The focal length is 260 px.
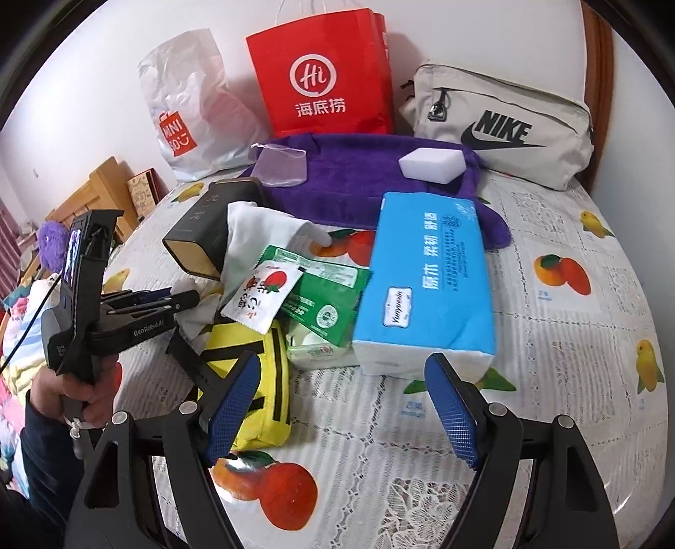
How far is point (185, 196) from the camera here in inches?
17.36

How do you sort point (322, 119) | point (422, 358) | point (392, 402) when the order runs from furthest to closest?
point (322, 119) → point (392, 402) → point (422, 358)

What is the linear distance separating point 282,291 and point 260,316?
2.5cm

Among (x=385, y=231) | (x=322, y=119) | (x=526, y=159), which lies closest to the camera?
(x=385, y=231)

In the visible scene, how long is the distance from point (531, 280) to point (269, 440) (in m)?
0.266

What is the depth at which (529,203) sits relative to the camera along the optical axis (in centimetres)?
28.7

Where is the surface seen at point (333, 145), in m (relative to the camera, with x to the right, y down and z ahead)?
(-0.018, -0.258, 0.423)

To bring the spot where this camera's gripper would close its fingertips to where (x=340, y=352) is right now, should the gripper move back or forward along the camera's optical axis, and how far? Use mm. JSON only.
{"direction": "forward", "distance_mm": 43}

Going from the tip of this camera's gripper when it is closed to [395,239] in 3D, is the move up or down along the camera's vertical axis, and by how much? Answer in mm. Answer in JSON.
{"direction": "up", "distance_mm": 72}

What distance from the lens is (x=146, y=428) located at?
58 mm

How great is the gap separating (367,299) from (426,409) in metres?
0.089

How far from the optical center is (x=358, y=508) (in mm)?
123

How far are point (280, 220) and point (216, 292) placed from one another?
10.9 cm

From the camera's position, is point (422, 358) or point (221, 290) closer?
point (422, 358)

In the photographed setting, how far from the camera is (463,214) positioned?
195 millimetres

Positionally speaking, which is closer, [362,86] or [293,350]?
[293,350]

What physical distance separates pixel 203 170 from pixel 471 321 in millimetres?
549

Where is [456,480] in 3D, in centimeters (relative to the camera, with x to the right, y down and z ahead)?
(7.5, 12.7, 12.4)

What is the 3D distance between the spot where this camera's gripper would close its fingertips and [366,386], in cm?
6.3

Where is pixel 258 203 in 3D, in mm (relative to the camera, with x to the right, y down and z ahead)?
(-103, -103, 296)

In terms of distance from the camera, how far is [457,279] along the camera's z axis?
6.12 inches

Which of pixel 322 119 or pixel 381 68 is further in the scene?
pixel 322 119

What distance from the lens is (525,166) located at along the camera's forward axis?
30.8 centimetres

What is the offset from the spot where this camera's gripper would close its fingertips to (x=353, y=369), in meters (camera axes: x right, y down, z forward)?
(0.007, 0.025, 0.060)

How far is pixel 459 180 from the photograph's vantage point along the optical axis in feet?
0.946

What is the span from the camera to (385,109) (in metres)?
0.369

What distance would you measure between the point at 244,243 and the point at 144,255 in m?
0.262
